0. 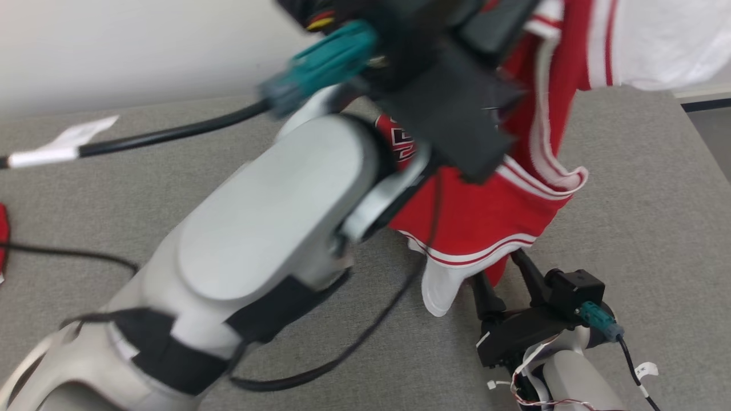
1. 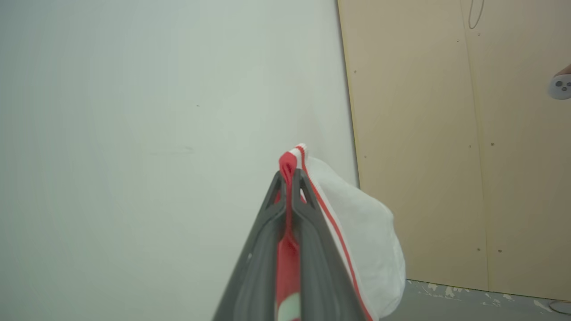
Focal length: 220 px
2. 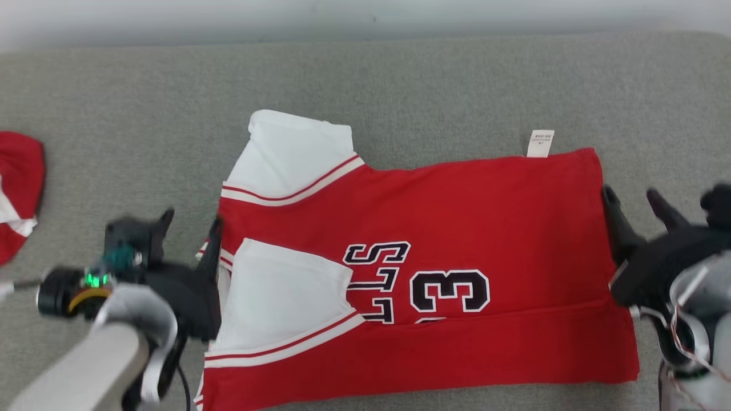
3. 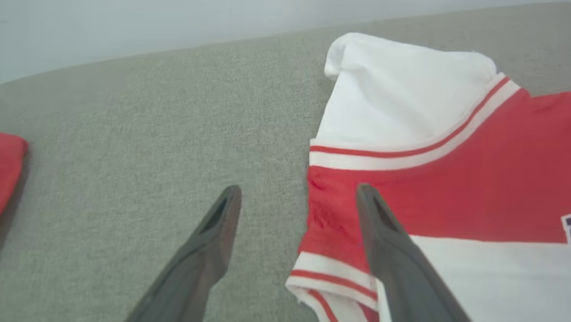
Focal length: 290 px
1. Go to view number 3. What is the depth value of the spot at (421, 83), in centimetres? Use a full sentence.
From the lens, the spot at (421, 83) is about 21.2 centimetres away.
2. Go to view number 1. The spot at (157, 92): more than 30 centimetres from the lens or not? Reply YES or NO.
YES
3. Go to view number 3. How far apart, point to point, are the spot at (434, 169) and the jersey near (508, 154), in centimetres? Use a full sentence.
The distance from the spot at (434, 169) to the jersey near (508, 154) is 5.0 centimetres.
